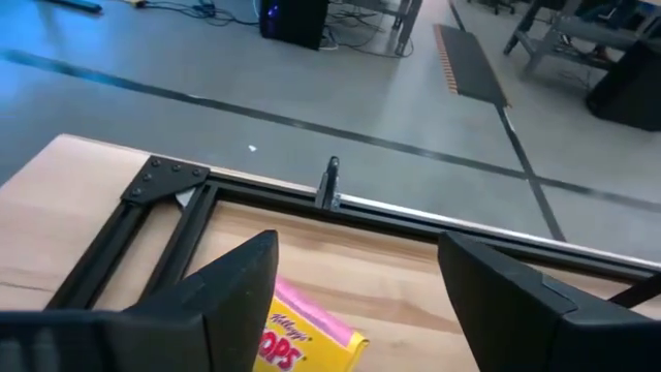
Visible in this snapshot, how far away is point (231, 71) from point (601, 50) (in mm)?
3422

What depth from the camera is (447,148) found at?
2.099 m

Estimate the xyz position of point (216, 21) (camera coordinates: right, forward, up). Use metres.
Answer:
(-0.945, 2.699, 1.361)

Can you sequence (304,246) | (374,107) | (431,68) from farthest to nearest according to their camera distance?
1. (431,68)
2. (374,107)
3. (304,246)

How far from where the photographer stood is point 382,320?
11.90 inches

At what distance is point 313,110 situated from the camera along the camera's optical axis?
2091 mm

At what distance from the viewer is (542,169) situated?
216.6cm

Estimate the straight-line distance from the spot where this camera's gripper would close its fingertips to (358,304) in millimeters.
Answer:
218

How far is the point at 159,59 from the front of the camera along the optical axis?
2.152 m

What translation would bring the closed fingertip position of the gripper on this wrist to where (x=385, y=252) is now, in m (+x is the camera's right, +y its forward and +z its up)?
(0.046, 0.247, -0.049)

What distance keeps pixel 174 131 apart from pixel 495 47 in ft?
11.233

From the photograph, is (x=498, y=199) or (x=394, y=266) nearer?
(x=394, y=266)

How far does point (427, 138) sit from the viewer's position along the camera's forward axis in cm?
212.5

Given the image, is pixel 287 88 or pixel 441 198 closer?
pixel 441 198

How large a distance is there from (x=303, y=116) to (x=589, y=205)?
1.821 m

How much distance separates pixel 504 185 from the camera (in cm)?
196.3

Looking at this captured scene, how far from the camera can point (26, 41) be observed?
200.3 cm

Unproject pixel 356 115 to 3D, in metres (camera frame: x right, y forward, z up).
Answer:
(0.154, 2.148, 0.471)

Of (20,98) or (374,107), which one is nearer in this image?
(20,98)

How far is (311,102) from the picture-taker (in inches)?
84.45

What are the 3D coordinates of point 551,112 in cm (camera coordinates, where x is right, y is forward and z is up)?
(184.0, 280.0, 64.7)

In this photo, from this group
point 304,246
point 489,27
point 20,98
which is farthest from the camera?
point 489,27

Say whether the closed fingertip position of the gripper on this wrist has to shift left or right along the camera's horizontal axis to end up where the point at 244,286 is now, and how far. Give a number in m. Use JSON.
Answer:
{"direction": "left", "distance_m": 0.030}

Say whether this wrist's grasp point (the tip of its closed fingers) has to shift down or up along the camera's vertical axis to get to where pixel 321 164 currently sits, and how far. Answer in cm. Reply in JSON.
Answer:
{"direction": "up", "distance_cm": 14.5}

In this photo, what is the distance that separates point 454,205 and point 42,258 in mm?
1728

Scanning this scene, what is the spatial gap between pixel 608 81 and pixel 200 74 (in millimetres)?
3316

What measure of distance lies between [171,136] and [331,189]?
1.569 meters
